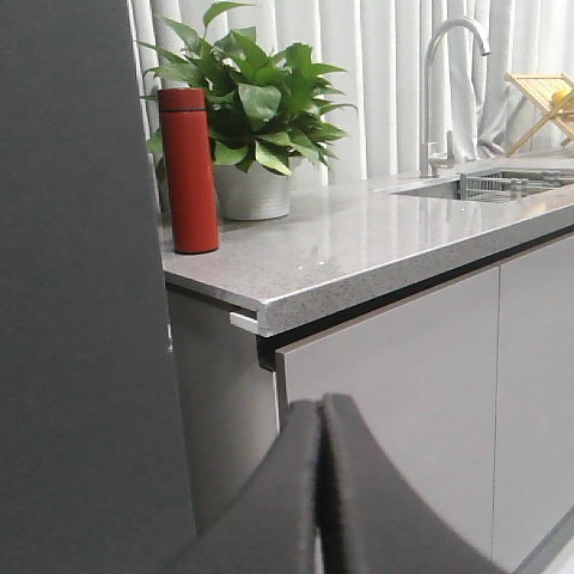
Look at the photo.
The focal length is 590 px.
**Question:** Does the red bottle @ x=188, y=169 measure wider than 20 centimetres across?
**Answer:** No

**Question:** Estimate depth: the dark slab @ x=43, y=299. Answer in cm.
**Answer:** 44.5 centimetres

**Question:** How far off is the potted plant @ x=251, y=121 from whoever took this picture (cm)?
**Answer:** 101.4 centimetres

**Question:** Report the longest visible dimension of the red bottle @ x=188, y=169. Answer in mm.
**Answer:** 241 millimetres

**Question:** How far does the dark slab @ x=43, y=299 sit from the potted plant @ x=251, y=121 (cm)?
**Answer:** 64.2 centimetres

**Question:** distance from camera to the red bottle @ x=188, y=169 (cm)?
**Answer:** 85.6 centimetres

